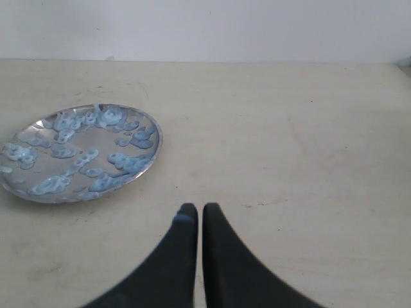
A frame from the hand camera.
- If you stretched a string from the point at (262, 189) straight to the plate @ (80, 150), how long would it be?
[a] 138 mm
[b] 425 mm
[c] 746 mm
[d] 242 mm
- [d]
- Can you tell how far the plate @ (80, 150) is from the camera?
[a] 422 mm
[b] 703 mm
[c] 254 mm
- [a]
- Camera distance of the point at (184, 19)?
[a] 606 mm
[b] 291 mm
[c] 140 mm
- [a]
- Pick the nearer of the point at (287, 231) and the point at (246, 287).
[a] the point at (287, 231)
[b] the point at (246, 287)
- [b]
